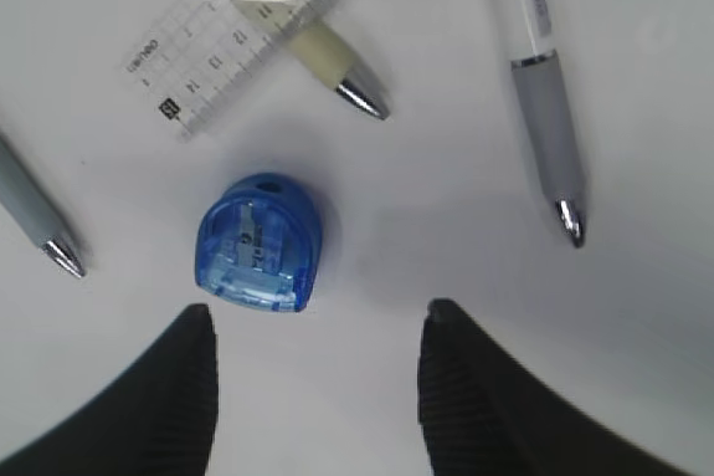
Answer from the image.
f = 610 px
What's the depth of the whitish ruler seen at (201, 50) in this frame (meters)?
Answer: 0.169 meters
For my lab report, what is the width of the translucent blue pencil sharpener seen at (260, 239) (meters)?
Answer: 0.036 meters
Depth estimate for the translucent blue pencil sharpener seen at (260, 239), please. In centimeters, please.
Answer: 17.9 centimeters
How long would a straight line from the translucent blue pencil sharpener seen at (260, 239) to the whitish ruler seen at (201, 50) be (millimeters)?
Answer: 56 millimeters
